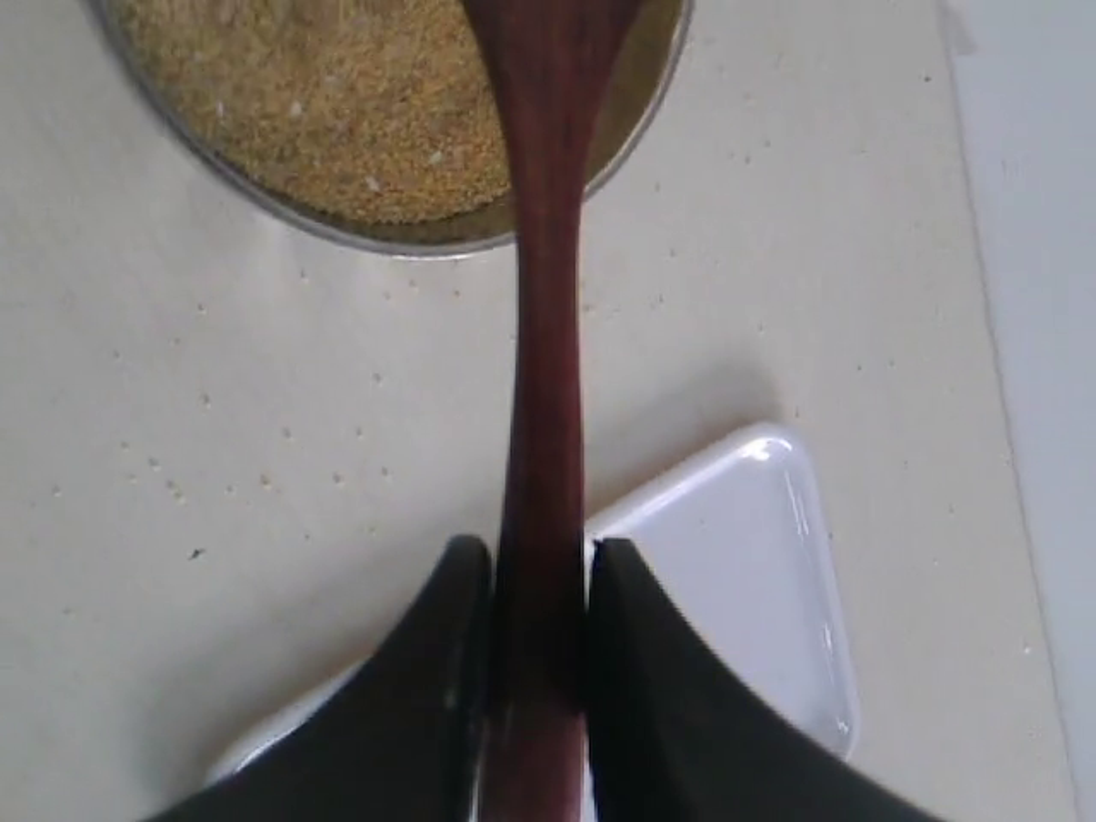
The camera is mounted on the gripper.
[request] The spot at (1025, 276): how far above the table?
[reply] Roughly 20 millimeters.
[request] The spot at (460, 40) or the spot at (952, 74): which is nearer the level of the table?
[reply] The spot at (952, 74).
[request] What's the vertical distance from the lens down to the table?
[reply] Roughly 245 millimeters.
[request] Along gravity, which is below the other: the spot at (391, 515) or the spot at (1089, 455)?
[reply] The spot at (391, 515).
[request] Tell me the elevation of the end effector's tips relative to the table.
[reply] Roughly 150 millimeters.
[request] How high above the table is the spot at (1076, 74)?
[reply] Roughly 52 millimeters.
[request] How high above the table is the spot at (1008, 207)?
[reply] Roughly 16 millimeters.
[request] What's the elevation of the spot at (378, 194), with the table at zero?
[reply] Roughly 45 millimeters.
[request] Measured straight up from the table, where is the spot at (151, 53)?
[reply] Roughly 58 millimeters.
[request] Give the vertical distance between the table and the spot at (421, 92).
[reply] Roughly 43 millimeters.
